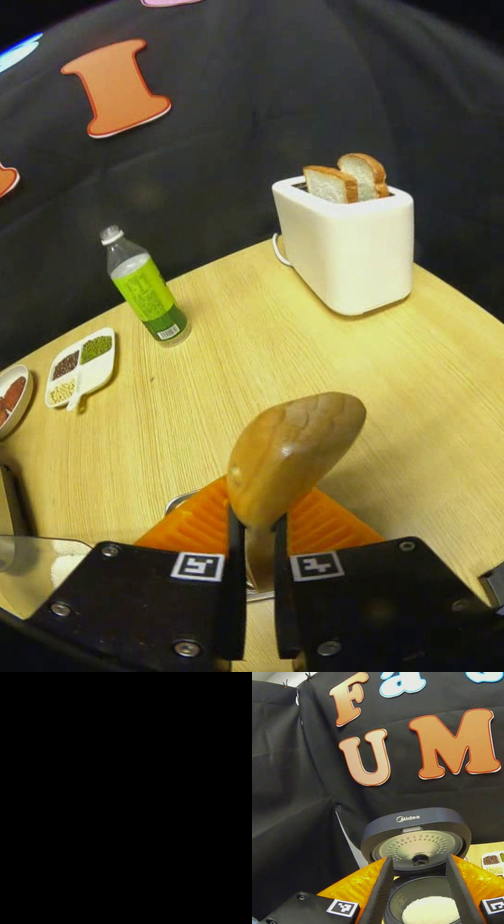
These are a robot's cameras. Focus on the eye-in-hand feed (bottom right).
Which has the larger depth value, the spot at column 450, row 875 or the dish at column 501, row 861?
The dish at column 501, row 861.
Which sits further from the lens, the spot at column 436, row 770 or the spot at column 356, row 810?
The spot at column 356, row 810.
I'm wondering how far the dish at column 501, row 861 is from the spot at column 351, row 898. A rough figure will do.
Approximately 646 mm.
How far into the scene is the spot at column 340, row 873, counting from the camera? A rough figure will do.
Approximately 1082 mm.
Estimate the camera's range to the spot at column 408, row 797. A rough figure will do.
Approximately 815 mm.
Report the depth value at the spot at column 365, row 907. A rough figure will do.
Approximately 75 mm.
